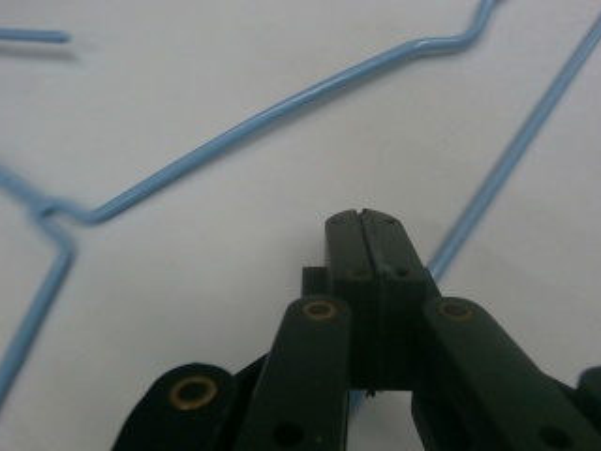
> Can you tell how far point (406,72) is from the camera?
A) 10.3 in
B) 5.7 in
B
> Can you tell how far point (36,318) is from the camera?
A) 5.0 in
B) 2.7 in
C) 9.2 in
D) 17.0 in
A
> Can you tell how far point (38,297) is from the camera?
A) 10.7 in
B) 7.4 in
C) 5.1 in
C
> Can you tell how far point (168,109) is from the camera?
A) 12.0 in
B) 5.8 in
B
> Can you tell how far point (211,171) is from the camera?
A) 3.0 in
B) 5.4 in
B
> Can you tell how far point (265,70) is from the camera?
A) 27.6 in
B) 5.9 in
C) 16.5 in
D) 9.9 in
B
